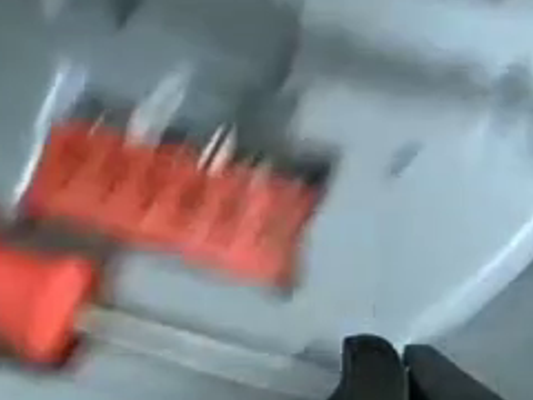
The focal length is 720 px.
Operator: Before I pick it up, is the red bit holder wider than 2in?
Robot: No.
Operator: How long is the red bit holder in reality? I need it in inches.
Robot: 1.9in.
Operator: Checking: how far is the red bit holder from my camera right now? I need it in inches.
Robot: 5.1in.
